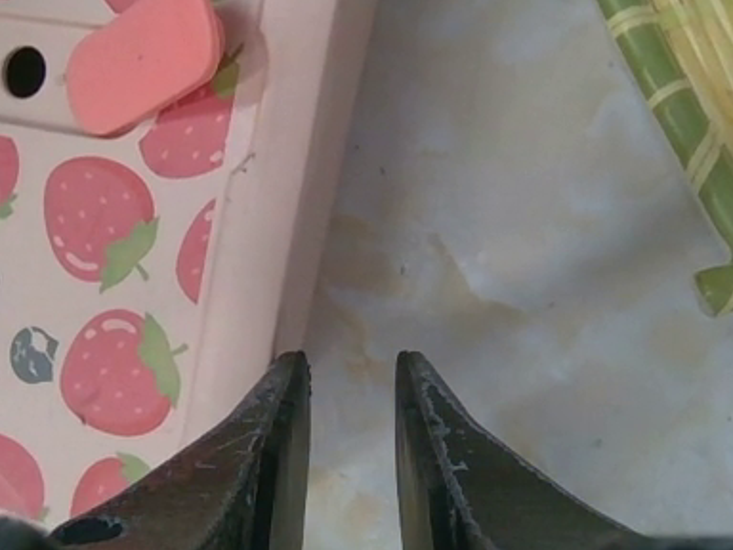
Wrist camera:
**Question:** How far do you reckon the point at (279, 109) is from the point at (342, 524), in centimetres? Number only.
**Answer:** 10.4

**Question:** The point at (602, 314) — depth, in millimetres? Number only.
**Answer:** 181

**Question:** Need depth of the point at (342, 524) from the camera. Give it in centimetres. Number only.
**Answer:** 19.4

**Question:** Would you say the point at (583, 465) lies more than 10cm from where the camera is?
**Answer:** yep

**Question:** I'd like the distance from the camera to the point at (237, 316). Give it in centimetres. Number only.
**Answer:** 14.0

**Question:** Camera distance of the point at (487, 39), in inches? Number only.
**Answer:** 7.2

